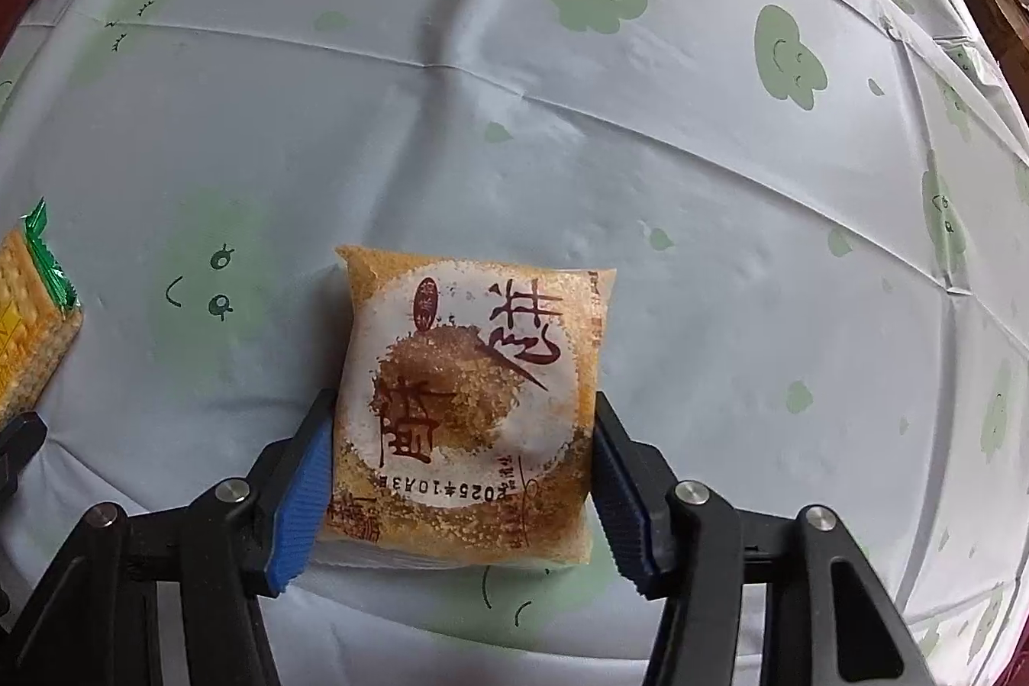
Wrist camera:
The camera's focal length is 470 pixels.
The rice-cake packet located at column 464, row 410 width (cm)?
5.8 cm
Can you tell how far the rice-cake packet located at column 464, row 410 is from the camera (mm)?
98 mm
